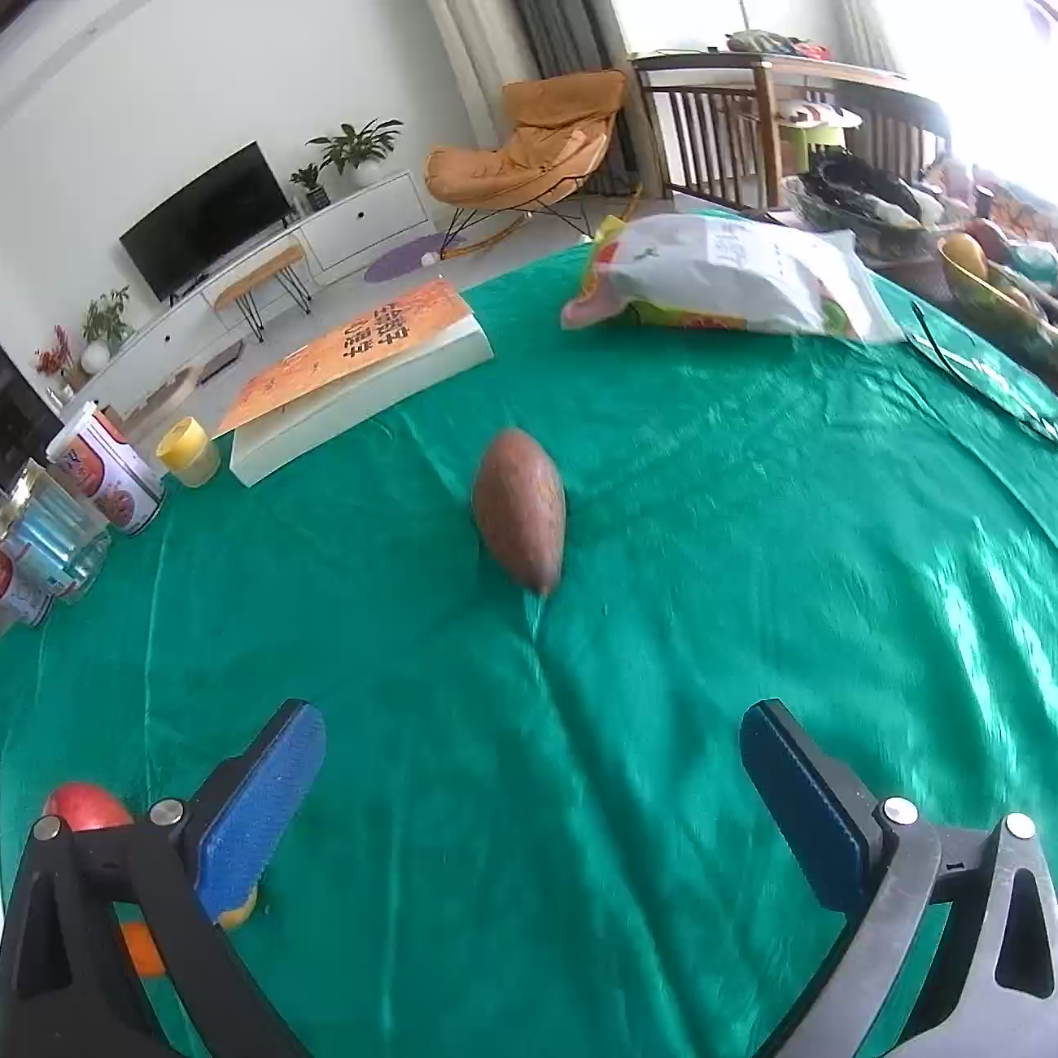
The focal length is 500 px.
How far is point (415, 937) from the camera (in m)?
0.141
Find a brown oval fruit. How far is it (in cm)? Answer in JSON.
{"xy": [521, 509], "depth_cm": 20.2}
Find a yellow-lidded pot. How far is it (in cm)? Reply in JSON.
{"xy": [190, 452], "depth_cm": 33.7}
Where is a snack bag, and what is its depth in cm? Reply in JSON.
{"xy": [727, 277], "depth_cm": 25.4}
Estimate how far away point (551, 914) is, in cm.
13.8
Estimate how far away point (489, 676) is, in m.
0.196
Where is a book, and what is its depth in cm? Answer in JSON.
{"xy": [360, 367], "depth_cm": 30.9}
